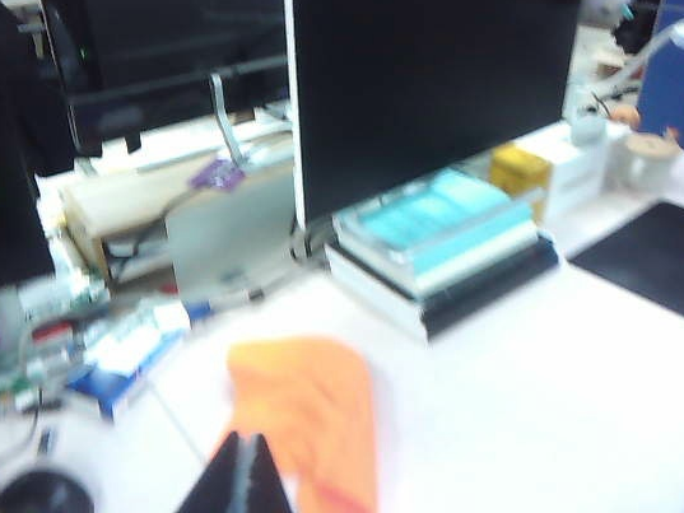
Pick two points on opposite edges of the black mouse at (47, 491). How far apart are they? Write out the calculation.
Real size ≈ 8.8 cm
Edges: (1, 491), (85, 491)
Apparent size = 85 - 1 = 84 px
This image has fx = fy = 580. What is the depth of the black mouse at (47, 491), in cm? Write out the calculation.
Depth = focal length * real size / apparent size = 580 * 8.8 / 84 = 60.8 cm
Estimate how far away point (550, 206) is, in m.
1.025
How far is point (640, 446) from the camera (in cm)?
62.4
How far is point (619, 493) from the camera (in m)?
0.578
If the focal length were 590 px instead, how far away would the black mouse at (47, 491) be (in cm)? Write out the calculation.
Depth = focal length * real size / apparent size = 590 * 8.8 / 84 = 61.8 cm
